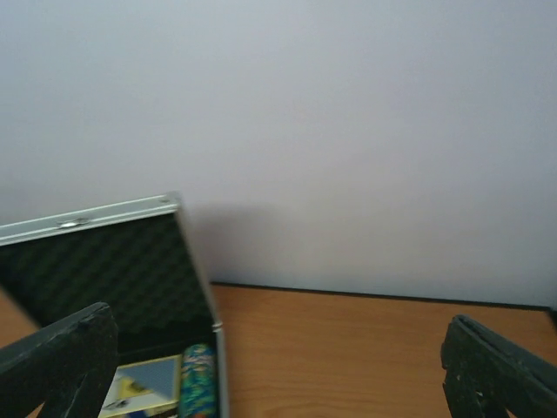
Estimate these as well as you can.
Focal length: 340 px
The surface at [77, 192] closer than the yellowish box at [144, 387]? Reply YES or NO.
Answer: NO.
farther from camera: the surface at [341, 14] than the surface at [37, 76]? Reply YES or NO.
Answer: NO.
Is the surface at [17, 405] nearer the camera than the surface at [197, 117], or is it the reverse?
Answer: The surface at [17, 405].
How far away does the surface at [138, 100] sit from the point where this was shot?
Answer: Approx. 43 cm.
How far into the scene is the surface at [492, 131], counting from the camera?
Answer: Approx. 36 cm.
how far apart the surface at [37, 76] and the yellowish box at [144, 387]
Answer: Approx. 41 cm.
